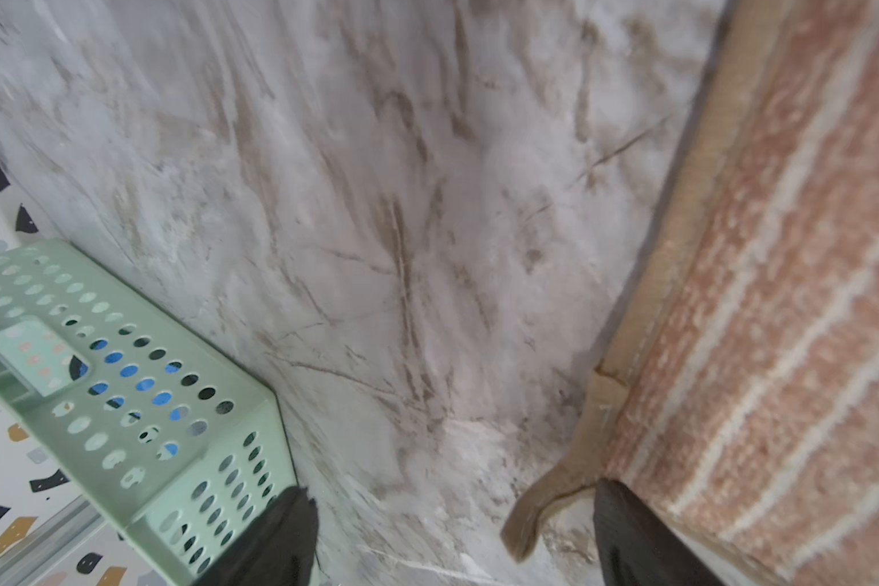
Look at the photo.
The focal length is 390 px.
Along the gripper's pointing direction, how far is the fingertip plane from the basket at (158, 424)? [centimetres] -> 8.3 centimetres
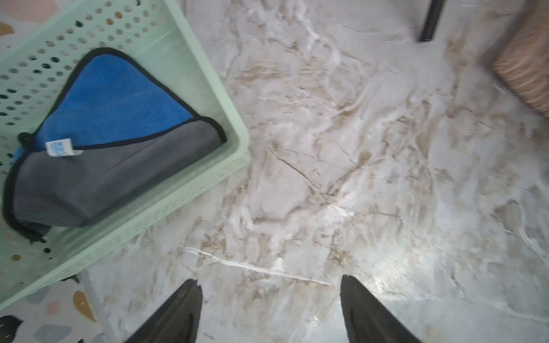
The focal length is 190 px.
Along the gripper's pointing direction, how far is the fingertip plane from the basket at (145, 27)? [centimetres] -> 26.6 centimetres
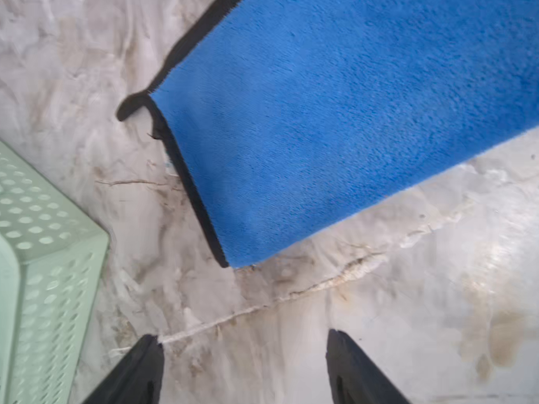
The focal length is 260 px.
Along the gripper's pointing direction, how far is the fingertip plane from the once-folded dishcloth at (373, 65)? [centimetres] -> 9.0 centimetres
